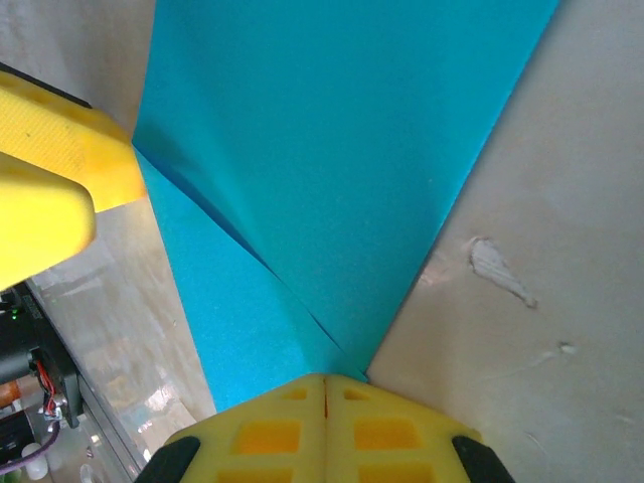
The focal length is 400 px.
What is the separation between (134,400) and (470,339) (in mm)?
208

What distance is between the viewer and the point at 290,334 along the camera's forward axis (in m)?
0.10

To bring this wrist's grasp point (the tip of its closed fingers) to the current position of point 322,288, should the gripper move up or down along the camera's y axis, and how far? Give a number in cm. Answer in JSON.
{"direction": "up", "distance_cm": 2.6}

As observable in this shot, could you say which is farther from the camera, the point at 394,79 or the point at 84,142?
the point at 84,142

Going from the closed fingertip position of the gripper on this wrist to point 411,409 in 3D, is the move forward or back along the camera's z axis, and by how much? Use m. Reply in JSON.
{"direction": "back", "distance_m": 0.020}

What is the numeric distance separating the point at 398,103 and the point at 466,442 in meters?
0.06

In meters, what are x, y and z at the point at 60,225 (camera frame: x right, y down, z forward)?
(-0.058, -0.004, 0.087)

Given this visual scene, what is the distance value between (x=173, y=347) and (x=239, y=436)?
101 millimetres

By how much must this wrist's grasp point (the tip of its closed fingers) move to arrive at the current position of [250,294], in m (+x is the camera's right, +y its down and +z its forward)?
(-0.020, -0.022, 0.013)

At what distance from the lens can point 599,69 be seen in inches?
1.82

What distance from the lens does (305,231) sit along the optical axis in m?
0.09

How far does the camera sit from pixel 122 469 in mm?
280

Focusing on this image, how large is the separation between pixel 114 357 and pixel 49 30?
16.6 cm

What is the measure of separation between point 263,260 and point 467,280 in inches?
2.06

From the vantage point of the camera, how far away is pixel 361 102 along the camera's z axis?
0.07 meters

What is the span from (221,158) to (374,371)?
6.4 cm

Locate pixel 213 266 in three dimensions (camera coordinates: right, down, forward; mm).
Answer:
(-32, 6, 116)

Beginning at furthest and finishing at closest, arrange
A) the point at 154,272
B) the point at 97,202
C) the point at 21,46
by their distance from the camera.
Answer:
1. the point at 21,46
2. the point at 154,272
3. the point at 97,202

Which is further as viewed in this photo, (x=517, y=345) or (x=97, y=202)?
(x=97, y=202)

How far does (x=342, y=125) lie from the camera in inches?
2.90

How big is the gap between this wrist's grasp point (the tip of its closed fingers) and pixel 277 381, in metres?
0.02

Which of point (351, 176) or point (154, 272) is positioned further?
point (154, 272)

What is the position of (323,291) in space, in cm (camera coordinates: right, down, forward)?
(0.0, 1.0, 8.7)

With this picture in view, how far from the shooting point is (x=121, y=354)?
21.2cm

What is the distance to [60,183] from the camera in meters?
0.09

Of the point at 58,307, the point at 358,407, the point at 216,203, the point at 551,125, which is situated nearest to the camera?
the point at 551,125

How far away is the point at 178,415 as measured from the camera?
17.1 cm
